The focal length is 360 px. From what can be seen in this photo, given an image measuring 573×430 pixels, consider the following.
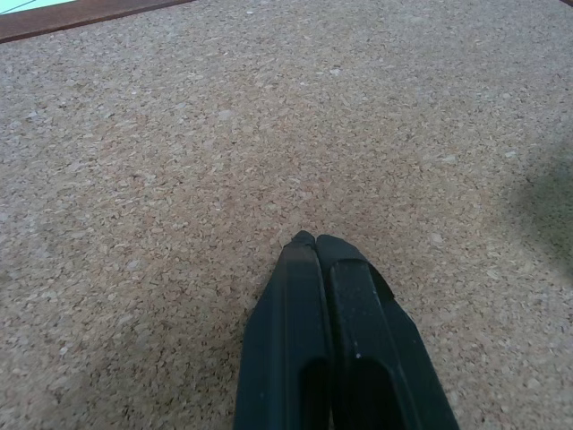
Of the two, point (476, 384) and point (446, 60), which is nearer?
point (476, 384)

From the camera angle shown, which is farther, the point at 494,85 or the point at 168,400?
the point at 494,85

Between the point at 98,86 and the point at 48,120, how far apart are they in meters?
0.023

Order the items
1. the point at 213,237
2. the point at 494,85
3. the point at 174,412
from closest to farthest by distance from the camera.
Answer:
the point at 174,412, the point at 213,237, the point at 494,85

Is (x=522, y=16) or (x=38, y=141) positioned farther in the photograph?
(x=522, y=16)

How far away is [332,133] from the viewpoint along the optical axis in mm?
131

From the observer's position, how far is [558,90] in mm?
154

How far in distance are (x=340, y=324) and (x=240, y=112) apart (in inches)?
3.83

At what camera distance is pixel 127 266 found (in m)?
0.100

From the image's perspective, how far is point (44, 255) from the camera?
10.0 centimetres

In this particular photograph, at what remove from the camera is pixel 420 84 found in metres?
0.150

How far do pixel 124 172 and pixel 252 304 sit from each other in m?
0.062

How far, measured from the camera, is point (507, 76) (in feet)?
0.515

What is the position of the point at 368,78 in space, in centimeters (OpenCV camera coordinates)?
(3.5, -5.9, 15.0)

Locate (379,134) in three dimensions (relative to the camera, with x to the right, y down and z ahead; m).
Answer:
(0.035, -0.031, 0.132)

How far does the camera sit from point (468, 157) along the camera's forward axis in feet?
0.423

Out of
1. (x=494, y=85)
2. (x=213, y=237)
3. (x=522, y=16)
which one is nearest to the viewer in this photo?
(x=213, y=237)

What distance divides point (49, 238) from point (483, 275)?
5.07 inches

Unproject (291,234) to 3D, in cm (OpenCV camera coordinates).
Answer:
(0.2, 0.5, 10.8)

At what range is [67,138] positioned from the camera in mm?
123

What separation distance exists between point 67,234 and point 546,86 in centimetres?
19.9

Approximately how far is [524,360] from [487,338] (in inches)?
0.40

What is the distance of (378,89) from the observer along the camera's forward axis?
14.6cm
